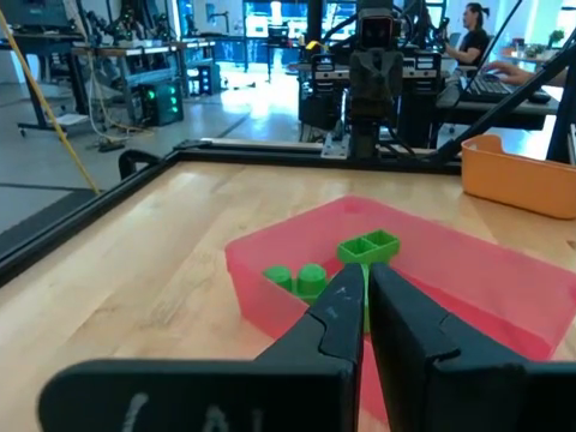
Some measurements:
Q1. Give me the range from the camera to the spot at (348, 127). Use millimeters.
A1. About 744 mm.

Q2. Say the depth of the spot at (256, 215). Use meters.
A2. The depth is 0.564 m.

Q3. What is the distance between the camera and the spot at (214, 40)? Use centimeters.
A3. That's 493.5 cm.

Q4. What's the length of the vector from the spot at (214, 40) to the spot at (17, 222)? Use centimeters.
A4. Estimated: 332.7 cm.

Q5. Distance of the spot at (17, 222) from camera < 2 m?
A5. No

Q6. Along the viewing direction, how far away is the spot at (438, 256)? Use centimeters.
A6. Roughly 38.0 cm.

